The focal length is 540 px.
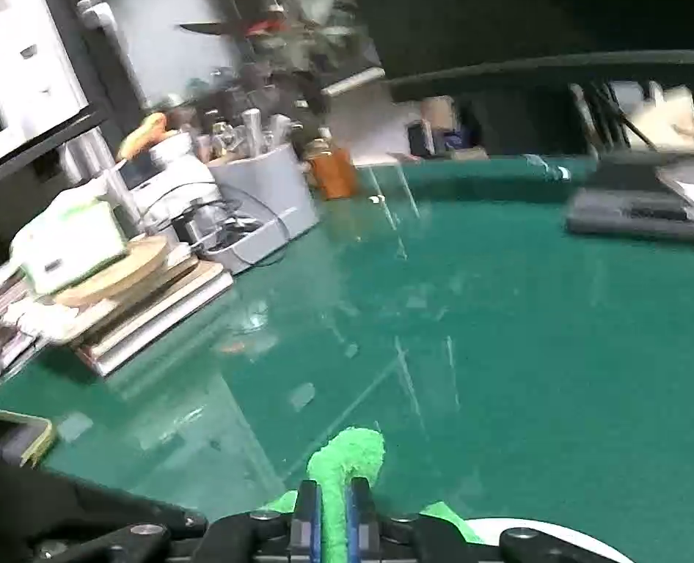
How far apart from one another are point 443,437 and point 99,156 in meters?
1.010

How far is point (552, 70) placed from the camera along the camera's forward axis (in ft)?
1.180

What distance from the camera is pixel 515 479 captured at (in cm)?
20.8

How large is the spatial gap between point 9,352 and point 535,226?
0.752 meters

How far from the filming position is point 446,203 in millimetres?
498

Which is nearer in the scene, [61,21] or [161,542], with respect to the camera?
[161,542]

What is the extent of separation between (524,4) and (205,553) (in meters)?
0.391

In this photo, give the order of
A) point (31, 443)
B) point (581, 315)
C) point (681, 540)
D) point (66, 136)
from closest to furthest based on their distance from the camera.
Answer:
point (681, 540) < point (581, 315) < point (31, 443) < point (66, 136)

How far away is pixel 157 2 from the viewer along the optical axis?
117.0cm

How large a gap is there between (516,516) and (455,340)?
0.129 metres

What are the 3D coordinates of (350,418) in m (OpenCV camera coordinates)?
(0.002, 0.071, 0.277)

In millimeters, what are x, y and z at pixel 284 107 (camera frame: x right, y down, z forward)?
(-76, -220, 658)

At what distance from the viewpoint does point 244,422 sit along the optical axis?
0.993ft

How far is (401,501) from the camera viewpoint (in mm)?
217

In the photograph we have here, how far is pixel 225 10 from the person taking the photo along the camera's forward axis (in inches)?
49.72

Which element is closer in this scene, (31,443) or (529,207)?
(31,443)

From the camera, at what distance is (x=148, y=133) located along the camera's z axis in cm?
57.9

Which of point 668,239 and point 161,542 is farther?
point 668,239

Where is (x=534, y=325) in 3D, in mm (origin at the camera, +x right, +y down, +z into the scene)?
(106, 23, 296)

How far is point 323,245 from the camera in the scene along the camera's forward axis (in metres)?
0.504

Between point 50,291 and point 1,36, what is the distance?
1.955 feet

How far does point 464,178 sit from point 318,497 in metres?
0.472

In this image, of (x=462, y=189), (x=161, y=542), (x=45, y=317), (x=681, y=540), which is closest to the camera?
(x=161, y=542)
